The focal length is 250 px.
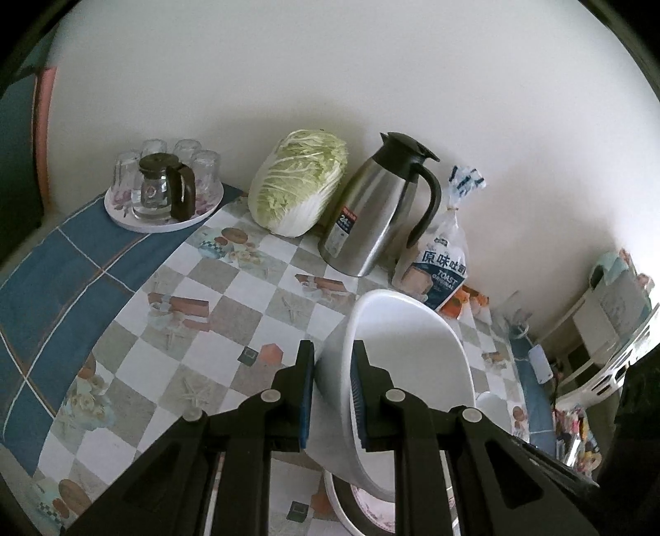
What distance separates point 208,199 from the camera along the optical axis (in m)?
0.46

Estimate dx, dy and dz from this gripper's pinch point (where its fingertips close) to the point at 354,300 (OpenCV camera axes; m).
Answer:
(0.045, -0.004, 0.320)

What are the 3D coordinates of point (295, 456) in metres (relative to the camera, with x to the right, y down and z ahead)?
(-0.037, 0.195, 0.237)

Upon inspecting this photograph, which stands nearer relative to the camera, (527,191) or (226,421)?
(226,421)

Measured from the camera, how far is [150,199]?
0.35 m

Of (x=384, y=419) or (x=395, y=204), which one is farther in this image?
(x=395, y=204)

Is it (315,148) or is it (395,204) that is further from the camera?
(395,204)

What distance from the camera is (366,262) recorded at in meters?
0.48

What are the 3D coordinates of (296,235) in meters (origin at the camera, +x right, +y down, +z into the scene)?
(-0.063, -0.092, 0.482)

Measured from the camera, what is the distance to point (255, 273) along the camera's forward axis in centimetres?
40.1

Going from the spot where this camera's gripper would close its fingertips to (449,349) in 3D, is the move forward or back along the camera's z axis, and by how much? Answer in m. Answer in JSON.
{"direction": "forward", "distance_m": 0.020}

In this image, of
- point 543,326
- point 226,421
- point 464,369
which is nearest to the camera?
point 226,421

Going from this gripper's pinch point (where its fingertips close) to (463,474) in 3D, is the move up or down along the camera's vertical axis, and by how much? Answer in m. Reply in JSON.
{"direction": "down", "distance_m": 0.019}

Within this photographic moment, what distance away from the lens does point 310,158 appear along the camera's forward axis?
0.37 metres

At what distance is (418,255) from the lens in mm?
462

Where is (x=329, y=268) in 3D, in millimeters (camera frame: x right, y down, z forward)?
(1, -28, 488)

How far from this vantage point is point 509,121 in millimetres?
348

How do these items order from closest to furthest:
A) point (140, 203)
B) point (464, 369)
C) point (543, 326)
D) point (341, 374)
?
1. point (341, 374)
2. point (464, 369)
3. point (140, 203)
4. point (543, 326)

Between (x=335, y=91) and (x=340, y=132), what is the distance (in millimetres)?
90

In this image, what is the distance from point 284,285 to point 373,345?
27.0 cm

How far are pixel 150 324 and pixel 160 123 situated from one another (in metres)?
0.55

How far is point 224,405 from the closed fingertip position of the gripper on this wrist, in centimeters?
19.6

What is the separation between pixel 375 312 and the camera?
5.62 inches

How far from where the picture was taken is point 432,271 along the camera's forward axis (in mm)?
469

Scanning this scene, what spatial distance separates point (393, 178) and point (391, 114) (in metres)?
0.16

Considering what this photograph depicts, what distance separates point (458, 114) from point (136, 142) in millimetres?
820

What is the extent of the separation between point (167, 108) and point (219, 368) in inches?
24.87
